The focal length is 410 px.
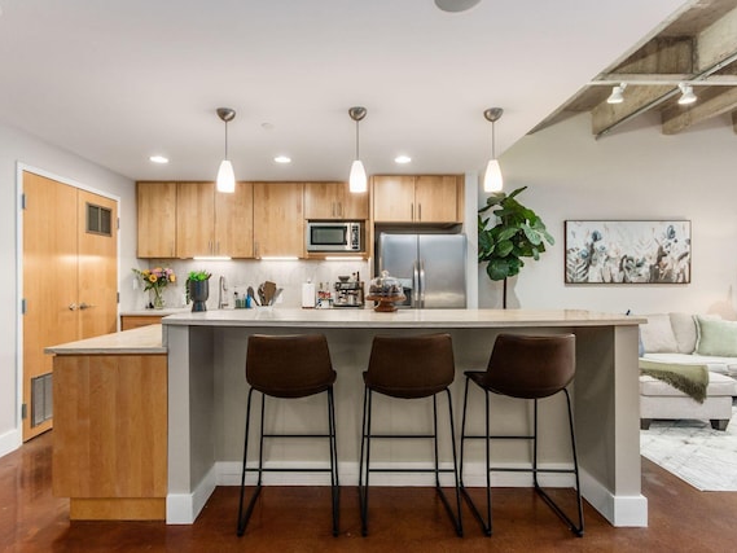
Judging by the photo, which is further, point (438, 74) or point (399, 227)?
point (399, 227)

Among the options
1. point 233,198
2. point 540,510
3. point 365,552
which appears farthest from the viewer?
point 233,198

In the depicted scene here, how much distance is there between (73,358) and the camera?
6.82 ft

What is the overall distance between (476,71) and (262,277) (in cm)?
345

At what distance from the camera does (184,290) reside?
491 cm

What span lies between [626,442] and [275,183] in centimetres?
399

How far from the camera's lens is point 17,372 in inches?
120

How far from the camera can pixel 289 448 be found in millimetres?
2485

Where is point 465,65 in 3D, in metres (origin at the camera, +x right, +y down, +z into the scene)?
(0.51, -1.11, 2.16)

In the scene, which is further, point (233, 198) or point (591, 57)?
point (233, 198)

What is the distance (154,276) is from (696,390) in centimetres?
530

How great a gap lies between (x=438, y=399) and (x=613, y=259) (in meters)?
3.70

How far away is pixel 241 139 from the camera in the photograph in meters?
3.31

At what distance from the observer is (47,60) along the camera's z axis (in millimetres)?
2108

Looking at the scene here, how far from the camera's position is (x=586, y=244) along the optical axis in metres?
4.99

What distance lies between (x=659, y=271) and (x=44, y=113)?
6211 mm

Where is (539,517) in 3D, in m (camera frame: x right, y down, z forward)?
(0.90, 1.27, 2.16)

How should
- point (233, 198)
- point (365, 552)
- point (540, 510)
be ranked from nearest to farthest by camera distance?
point (365, 552) → point (540, 510) → point (233, 198)

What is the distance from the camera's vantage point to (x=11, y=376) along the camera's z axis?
3.00m

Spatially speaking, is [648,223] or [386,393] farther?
[648,223]

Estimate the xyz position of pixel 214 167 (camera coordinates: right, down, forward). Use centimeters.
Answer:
(-156, -110, 415)

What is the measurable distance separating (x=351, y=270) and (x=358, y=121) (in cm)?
229

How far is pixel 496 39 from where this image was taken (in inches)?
75.6
